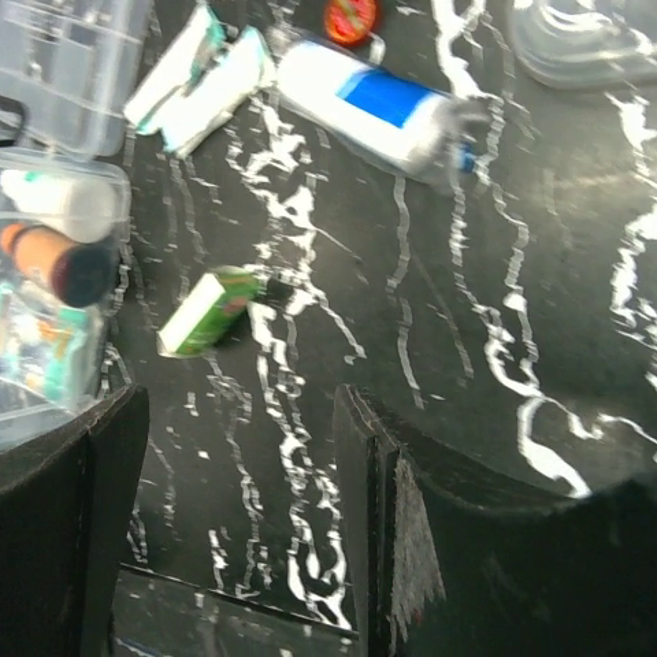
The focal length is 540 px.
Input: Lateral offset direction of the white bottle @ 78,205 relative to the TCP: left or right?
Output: left
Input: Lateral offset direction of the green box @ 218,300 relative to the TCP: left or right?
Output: left
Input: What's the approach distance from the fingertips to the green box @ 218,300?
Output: 12.0 centimeters
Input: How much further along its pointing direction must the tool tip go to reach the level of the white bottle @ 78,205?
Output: 21.2 centimeters
